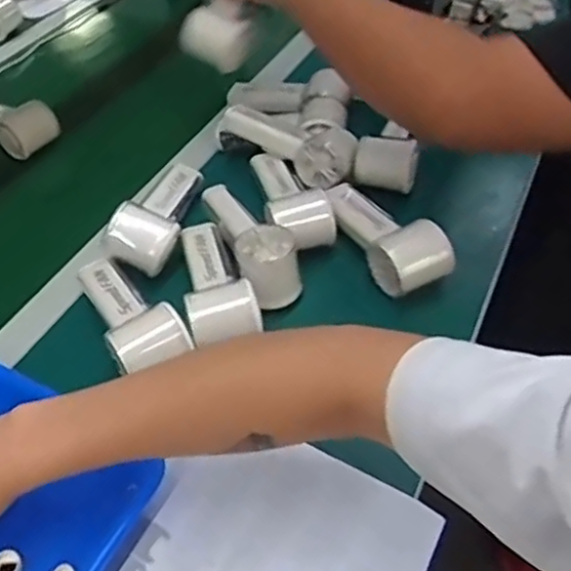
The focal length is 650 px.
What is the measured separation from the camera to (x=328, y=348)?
0.393 meters

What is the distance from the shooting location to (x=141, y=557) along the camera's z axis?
0.447 m

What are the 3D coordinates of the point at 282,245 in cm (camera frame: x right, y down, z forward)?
(-0.3, -3.6, 58.0)

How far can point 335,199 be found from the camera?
653 mm

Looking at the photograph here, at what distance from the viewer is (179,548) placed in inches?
17.77

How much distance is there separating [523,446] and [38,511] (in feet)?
1.100

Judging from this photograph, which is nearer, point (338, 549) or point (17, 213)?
point (338, 549)

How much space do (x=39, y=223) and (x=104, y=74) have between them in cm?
88.2

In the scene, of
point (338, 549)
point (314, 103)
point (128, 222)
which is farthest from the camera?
point (314, 103)

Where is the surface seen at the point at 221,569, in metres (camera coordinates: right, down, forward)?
(-0.044, 0.190, 0.444)

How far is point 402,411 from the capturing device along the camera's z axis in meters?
0.337

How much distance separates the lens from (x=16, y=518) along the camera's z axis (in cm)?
45.4

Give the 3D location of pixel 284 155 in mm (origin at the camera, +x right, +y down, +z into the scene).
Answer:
(-1, -141, 694)

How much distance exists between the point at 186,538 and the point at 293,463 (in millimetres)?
91

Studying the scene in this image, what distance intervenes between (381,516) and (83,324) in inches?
11.49

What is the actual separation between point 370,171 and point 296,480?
346 millimetres

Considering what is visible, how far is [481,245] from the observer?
2.186 feet

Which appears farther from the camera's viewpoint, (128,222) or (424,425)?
(128,222)

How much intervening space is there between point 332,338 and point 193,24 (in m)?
0.457

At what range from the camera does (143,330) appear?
512mm

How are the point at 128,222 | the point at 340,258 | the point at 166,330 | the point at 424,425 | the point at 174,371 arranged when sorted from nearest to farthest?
the point at 424,425 < the point at 174,371 < the point at 166,330 < the point at 128,222 < the point at 340,258

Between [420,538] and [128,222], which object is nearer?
[420,538]

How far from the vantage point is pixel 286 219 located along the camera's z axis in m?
0.600
